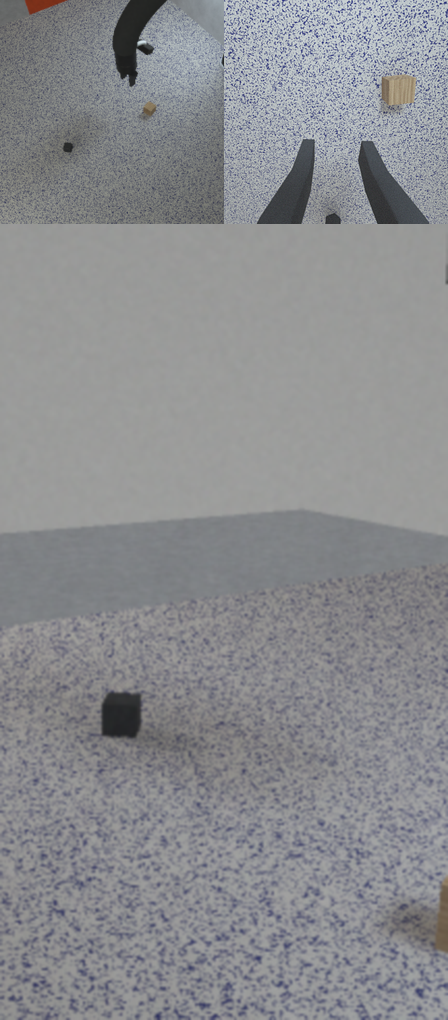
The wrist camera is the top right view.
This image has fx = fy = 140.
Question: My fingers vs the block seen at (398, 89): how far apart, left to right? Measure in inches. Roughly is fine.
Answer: Approximately 3 inches right.

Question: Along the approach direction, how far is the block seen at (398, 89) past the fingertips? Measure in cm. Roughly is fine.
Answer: Estimated 9 centimetres.

